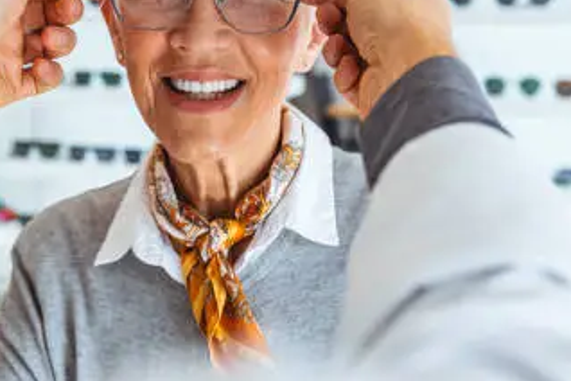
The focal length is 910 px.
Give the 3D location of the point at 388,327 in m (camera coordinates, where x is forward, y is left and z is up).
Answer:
(0.34, -0.04, -0.05)

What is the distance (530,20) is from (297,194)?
2.15 metres

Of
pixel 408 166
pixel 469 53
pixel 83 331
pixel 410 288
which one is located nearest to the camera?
pixel 410 288

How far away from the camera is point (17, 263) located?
4.00ft

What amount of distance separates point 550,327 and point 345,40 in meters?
0.56

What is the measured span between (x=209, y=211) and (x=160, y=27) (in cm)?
27

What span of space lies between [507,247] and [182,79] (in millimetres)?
880

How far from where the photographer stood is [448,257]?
357mm

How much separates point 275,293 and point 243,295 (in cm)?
7

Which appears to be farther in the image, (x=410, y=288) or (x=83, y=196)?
(x=83, y=196)

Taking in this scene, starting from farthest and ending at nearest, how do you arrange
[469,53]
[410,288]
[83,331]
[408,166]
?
[469,53], [83,331], [408,166], [410,288]

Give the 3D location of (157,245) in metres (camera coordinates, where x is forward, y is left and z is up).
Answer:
(1.17, 0.17, -0.07)

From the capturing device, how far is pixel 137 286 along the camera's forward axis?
1.18m

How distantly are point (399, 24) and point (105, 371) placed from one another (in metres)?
0.68

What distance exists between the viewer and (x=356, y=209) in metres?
1.24

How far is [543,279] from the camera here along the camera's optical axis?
1.12ft

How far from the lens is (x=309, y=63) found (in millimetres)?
1338

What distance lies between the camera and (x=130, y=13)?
1173 millimetres

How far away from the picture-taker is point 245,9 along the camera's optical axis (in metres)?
1.15

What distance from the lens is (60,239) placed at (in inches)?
48.3

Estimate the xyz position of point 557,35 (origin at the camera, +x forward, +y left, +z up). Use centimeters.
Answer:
(333, -99, 57)

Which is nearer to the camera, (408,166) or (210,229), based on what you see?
(408,166)
